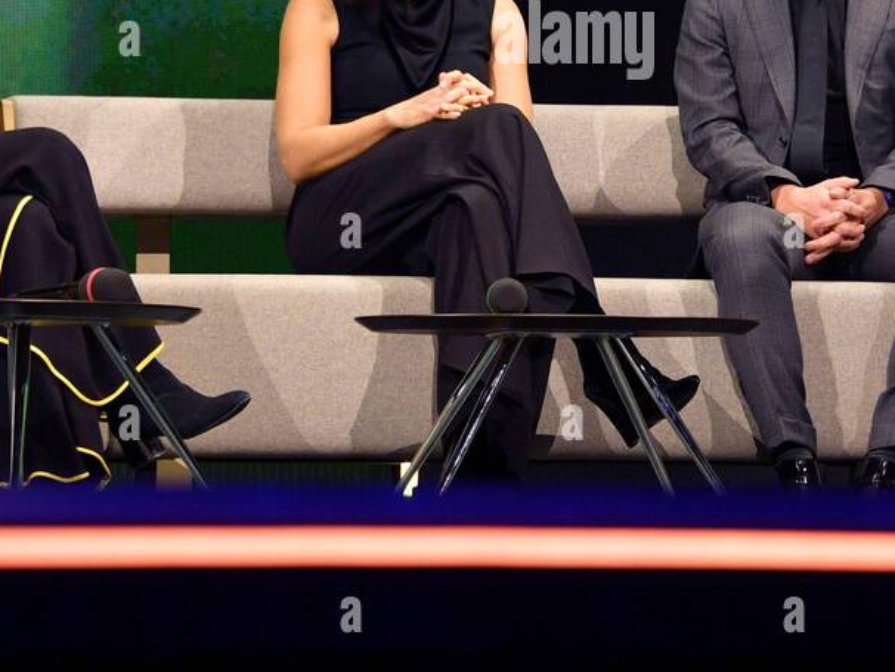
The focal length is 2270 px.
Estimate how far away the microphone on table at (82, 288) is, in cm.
322.5
